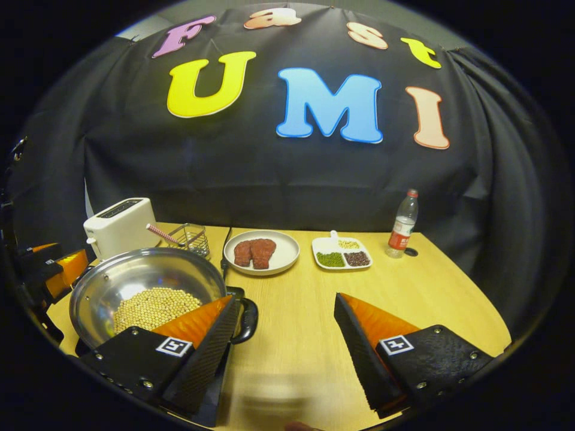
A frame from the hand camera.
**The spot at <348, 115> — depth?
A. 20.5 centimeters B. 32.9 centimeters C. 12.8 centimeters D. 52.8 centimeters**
D

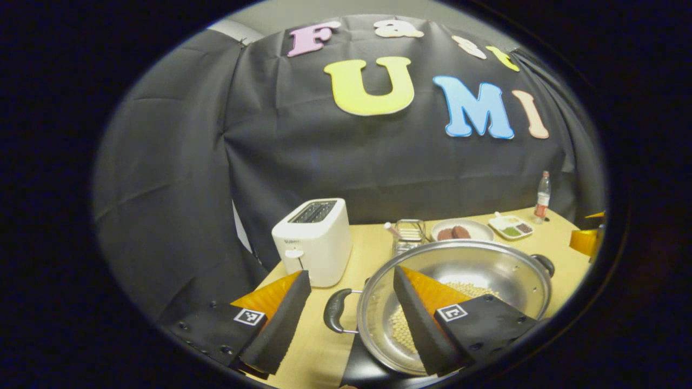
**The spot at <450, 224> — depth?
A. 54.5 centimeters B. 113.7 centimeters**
A

